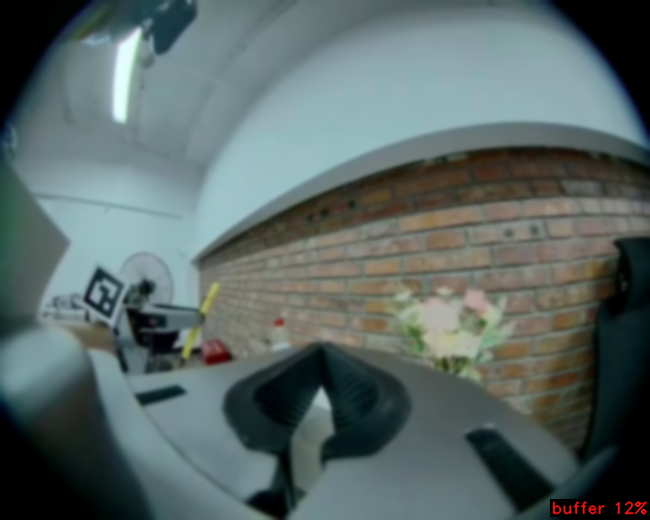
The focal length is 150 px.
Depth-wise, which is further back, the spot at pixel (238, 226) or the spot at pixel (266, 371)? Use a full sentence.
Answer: Of the spot at pixel (238, 226) and the spot at pixel (266, 371), the camera is farther from the spot at pixel (238, 226).
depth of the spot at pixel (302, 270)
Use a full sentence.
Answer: The image puts the spot at pixel (302, 270) at a depth of 24.5 inches.
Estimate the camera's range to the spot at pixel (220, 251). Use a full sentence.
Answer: Seen from the camera, the spot at pixel (220, 251) lies at a depth of 51.7 inches.
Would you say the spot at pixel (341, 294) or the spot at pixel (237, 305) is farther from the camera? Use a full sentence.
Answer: For the spot at pixel (341, 294) versus the spot at pixel (237, 305), the deeper object is the spot at pixel (237, 305).
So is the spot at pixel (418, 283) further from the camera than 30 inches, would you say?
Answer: no
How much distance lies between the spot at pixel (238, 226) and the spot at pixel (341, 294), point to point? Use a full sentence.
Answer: The spot at pixel (341, 294) lies at a distance from the spot at pixel (238, 226) of about 27.5 inches.
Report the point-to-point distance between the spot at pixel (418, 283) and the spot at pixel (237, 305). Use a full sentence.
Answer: The Euclidean distance from the spot at pixel (418, 283) to the spot at pixel (237, 305) measures 43.0 inches.
